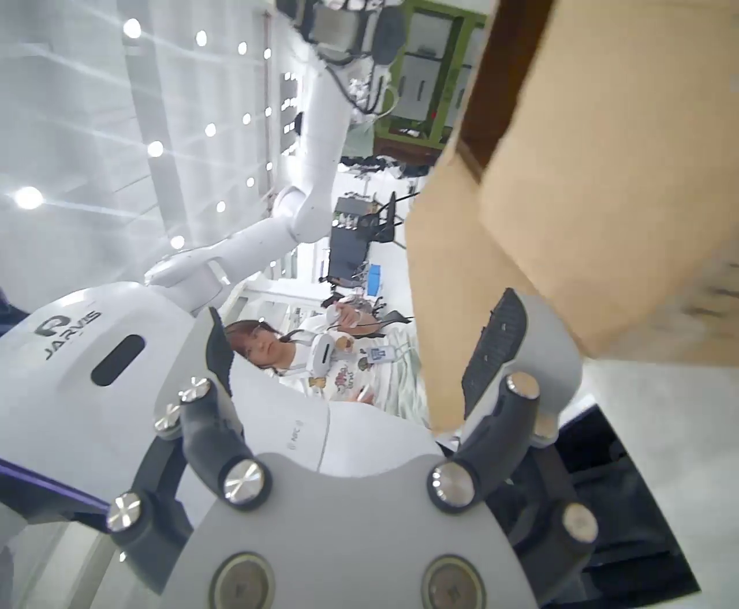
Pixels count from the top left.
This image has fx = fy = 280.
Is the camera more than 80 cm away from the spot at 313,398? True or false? false
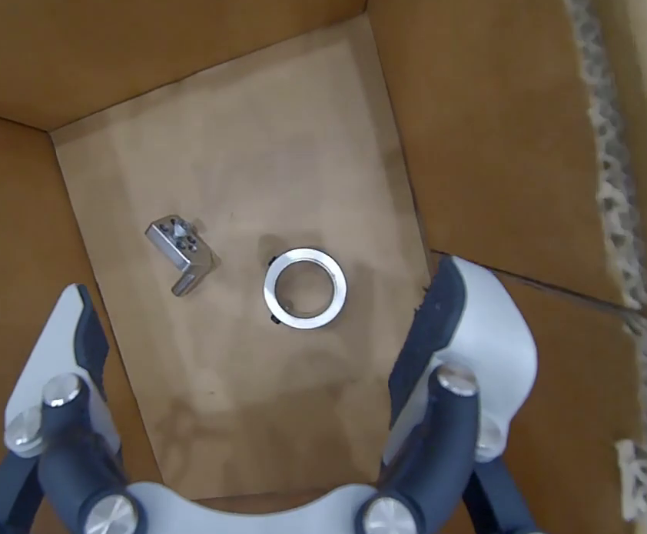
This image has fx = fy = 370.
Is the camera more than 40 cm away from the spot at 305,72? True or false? false
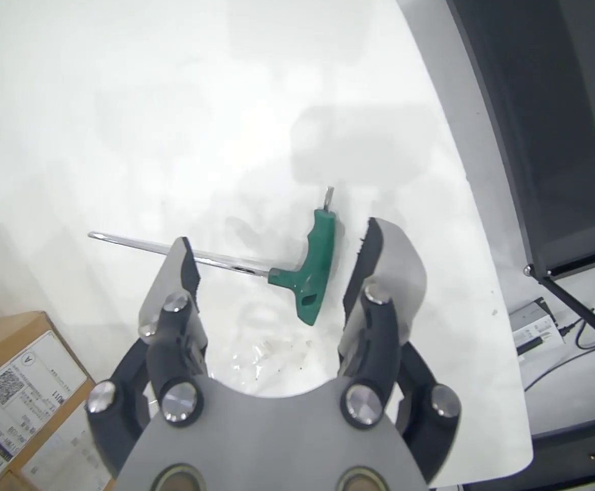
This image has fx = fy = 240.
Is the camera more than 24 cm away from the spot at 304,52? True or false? false
